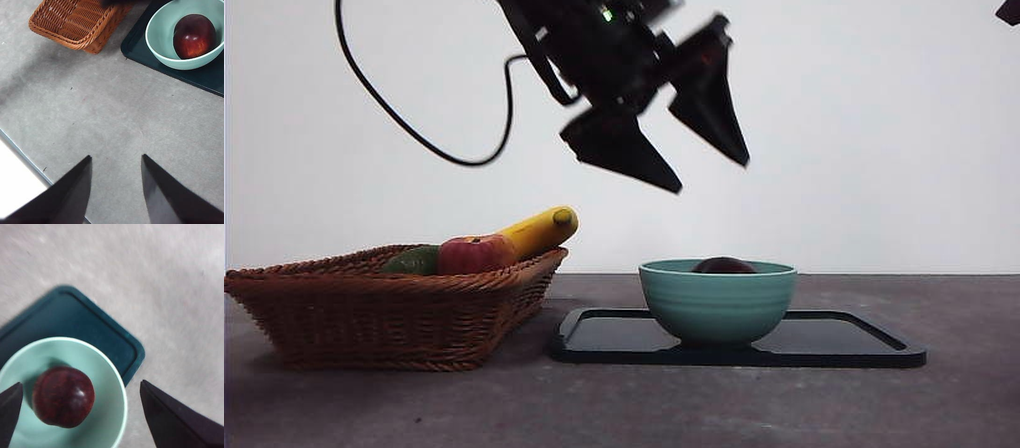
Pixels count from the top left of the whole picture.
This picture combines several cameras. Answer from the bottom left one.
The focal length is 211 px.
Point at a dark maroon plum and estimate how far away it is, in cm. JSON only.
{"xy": [64, 396], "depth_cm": 19.2}
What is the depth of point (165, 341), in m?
0.321
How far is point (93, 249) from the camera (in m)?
0.371
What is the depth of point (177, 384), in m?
0.293
